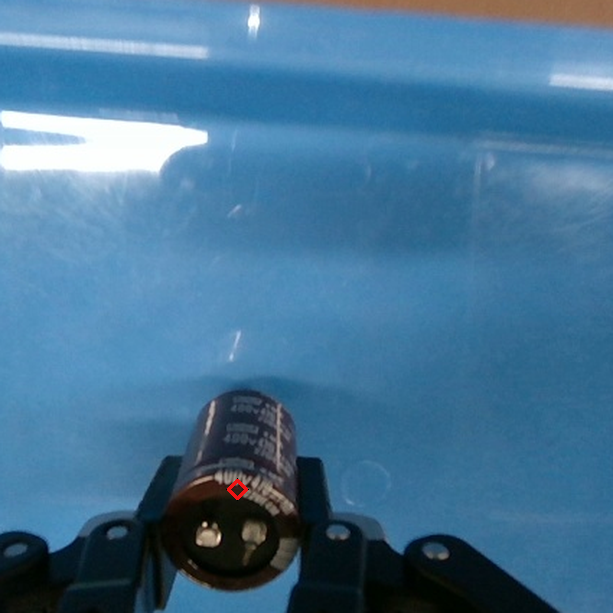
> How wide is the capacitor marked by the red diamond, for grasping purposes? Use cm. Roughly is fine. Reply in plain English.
The width across the capacitor marked by the red diamond works out to 3 cm.
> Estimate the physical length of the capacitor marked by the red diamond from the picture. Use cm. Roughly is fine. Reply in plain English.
The overall length of the capacitor marked by the red diamond works out to 5 cm.
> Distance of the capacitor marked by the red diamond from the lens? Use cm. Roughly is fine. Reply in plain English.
The range from the camera to the capacitor marked by the red diamond is 12 cm.
